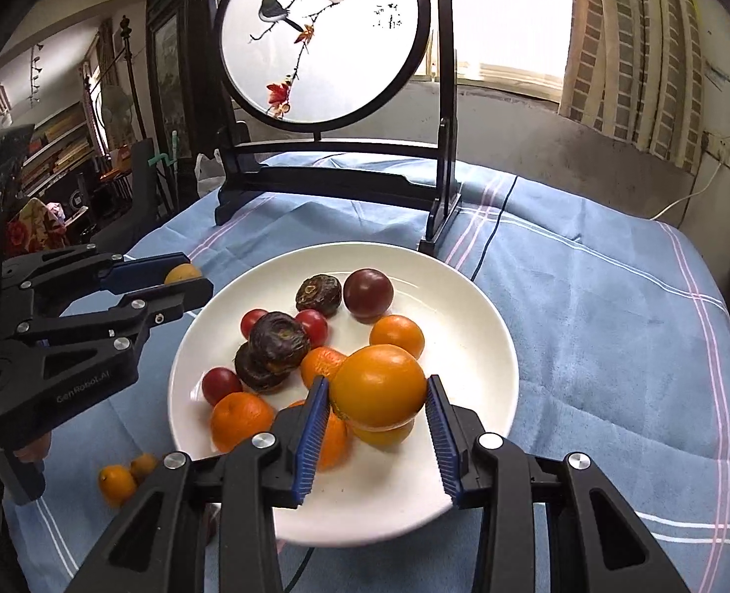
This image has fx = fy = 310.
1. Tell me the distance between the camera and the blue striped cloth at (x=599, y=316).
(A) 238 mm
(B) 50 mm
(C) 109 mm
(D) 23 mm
A
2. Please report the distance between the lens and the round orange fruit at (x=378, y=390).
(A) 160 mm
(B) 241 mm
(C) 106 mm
C
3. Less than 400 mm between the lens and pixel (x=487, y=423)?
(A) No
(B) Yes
B
